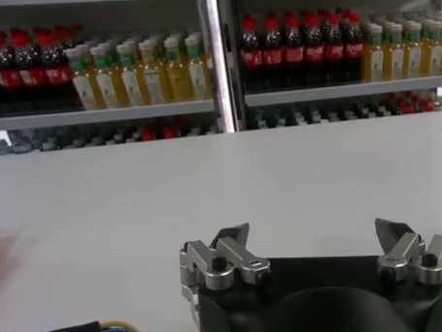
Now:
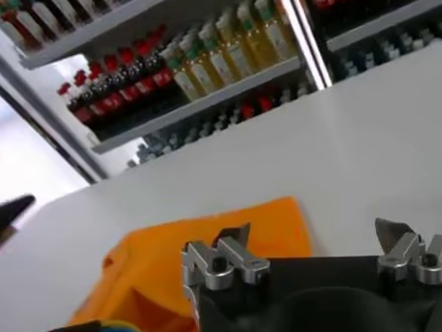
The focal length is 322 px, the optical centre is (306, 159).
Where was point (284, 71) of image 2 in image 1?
[197, 110]
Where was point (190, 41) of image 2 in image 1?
[104, 50]
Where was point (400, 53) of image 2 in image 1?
[309, 123]
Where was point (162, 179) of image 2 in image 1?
[7, 179]
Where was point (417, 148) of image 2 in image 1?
[285, 204]
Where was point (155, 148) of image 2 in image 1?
[20, 148]
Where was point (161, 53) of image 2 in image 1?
[65, 51]
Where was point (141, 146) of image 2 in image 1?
[1, 142]
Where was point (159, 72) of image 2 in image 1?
[56, 68]
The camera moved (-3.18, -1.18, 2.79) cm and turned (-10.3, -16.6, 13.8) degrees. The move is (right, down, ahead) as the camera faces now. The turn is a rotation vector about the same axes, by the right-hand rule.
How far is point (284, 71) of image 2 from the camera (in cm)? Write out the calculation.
Match in image 1: (197, 110)
Lens distortion: small
Without the rotation = (197, 110) rotated by (10.3, 16.6, -13.8) degrees = (276, 70)
Disparity in x = 276 - 284 = -8 px, too small to triangulate
Estimated depth ≈ 109.6 cm
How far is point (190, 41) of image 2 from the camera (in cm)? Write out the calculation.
Match in image 1: (104, 50)
Lens distortion: small
Without the rotation = (104, 50) rotated by (10.3, 16.6, -13.8) degrees = (184, 40)
Disparity in x = 184 - 190 = -6 px, too small to triangulate
Estimated depth ≈ 107.3 cm
